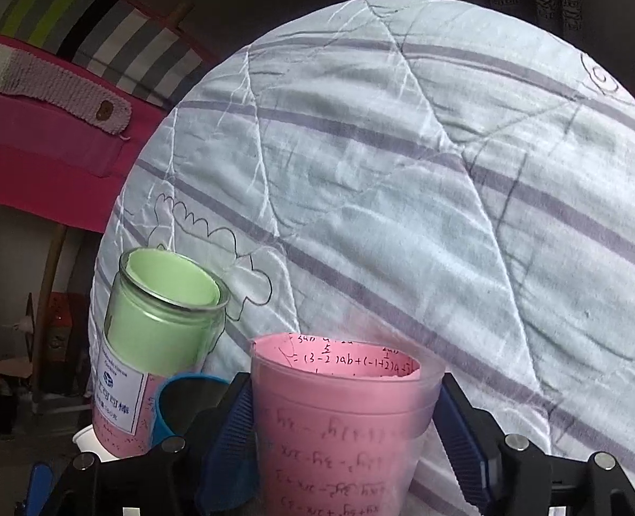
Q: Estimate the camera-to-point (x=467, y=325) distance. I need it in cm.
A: Approx. 11.4 cm.
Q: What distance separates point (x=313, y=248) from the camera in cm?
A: Approx. 16.0 cm.
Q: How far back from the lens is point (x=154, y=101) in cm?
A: Approx. 78.8 cm.
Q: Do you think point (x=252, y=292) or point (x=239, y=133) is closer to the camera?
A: Point (x=252, y=292).
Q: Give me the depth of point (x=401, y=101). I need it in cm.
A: Approx. 14.5 cm.
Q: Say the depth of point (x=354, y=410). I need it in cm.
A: Approx. 7.7 cm.
